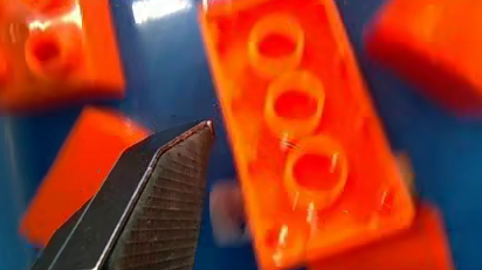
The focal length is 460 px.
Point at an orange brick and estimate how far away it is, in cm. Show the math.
Pixel: (323, 188)
Endpoints: (230, 140), (368, 94)
Apparent size = sqrt((368 - 230)^2 + (140 - 94)^2) = 145 px
Physical size: about 3.0 cm
Distance from the camera = focal length * physical size / apparent size = 460 * 3.0 / 145 = 9.5 cm
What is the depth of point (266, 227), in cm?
9.1
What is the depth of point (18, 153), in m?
0.114
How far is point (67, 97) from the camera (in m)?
0.108
